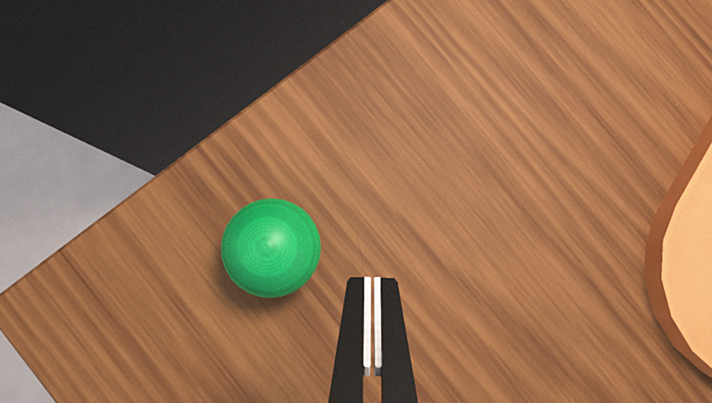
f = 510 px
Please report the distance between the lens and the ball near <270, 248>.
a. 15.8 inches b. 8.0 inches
b. 8.0 inches
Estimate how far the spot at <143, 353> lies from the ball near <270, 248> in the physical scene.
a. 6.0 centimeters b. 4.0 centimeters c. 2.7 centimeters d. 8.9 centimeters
d. 8.9 centimeters
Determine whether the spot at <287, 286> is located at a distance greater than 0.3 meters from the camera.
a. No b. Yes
a. No
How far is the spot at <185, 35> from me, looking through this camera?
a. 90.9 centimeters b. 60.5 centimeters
b. 60.5 centimeters
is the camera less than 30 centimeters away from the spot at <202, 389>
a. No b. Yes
b. Yes
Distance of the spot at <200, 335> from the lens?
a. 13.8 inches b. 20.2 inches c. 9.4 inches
c. 9.4 inches
